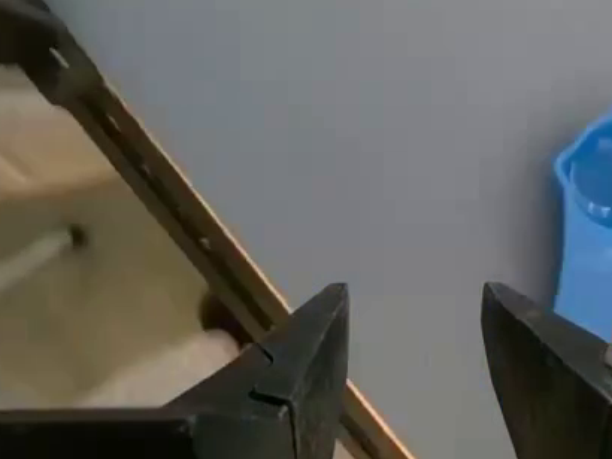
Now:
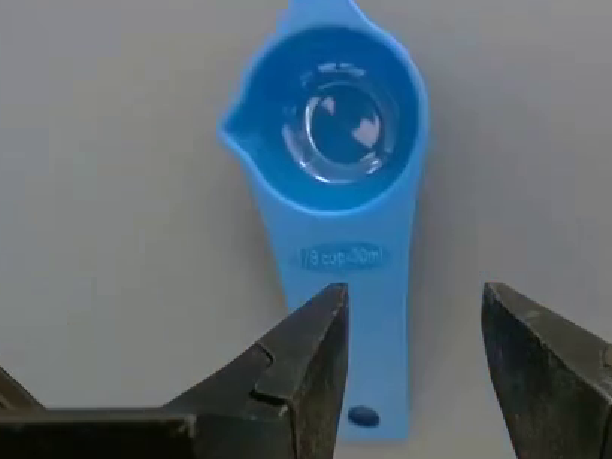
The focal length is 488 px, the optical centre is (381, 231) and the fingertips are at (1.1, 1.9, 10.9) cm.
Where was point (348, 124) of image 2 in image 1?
[610, 178]
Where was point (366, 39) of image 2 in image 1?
out of view
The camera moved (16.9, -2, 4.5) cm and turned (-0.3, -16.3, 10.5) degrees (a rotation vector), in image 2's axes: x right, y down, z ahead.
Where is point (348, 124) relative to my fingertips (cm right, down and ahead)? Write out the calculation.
Same point in image 1: (610, 178)
Lens distortion: small
With the camera's turn undone = (610, 178) rotated by (0.3, 16.3, -10.5) degrees = (793, 101)
Disparity in x = 793 - 348 = 445 px
Pixels from centre = 793 - 381 = 412 px
Depth = (focal length × move right - pixels from centre × move ahead) / disparity = (488 × 16.9 - 412 × 4.5) / 445 = (8247.2 - 1854) / 445 = 6393.2 / 445 = 14.4 cm
Right of the camera = (x - centre x) × depth / focal length = (348 - 381) × 14.4 / 488 = -1.0 cm
Down from the camera = (y - centre y) × depth / focal length = (124 - 231) × 14.4 / 488 = -3.2 cm
Offset = (right, down, depth) - fingertips = (-1.0, -3.2, 14.4) - (1.1, 1.9, 10.9) = (-2.1, -5.1, 3.5) cm
Is that point where the fingertips would close? no
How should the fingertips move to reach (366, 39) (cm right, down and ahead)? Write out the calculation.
Same point in image 1: out of view, so can't triangulate
Depth ≈ 12.3 cm
Right of the camera = (x - centre x) × depth / focal length = (366 - 381) × 12.3 / 488 = -0.4 cm
Down from the camera = (y - centre y) × depth / focal length = (39 - 231) × 12.3 / 488 = -4.8 cm
Offset = (right, down, depth) - fingertips = (-0.4, -4.8, 12.3) - (1.1, 1.9, 10.9) = (-1.5, -6.7, 1.4) cm
Is that point where the fingertips would close? no
